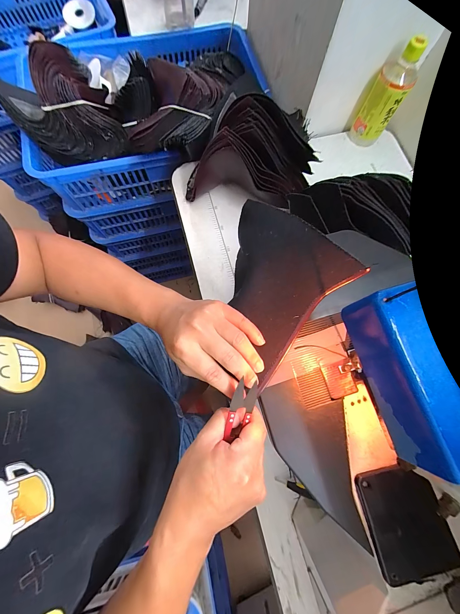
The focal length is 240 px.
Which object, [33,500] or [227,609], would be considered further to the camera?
[227,609]

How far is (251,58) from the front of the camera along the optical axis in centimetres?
63.5

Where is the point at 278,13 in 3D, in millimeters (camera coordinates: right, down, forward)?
(95, -582, 475)

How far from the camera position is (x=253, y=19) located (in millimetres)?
559

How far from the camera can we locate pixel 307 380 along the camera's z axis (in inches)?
9.79

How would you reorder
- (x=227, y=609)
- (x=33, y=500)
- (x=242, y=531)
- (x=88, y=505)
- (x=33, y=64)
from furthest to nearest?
(x=242, y=531) → (x=227, y=609) → (x=33, y=64) → (x=88, y=505) → (x=33, y=500)

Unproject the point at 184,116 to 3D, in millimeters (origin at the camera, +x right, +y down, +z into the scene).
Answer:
(-91, -380, 478)

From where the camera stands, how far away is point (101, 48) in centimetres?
62.9

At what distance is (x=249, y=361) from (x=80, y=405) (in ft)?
0.617

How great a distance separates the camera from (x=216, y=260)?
18.74 inches

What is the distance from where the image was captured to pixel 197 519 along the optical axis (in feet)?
0.632

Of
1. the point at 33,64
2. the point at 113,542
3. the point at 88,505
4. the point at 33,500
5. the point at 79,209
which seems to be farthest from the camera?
the point at 79,209

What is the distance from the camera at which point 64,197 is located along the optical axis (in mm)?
596

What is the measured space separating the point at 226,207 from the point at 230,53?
0.486m

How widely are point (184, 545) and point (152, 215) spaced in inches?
29.62

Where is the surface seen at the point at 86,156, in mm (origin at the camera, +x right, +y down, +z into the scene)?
(-324, -340, 543)

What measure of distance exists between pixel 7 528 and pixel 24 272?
0.810 feet

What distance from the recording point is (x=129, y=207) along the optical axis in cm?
66.1

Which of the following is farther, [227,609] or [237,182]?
[227,609]

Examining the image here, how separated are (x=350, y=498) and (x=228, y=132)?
507 mm

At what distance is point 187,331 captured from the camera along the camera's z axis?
22.3 centimetres

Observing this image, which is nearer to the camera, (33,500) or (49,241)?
(33,500)

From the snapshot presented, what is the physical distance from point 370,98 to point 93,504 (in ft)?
2.542
